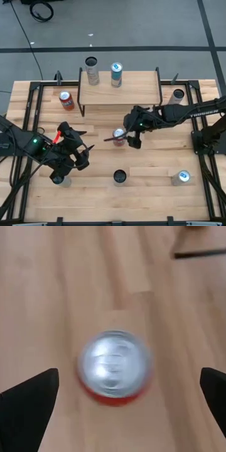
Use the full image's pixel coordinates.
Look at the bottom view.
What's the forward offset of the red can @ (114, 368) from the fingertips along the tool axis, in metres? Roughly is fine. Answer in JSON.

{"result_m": 0.04}

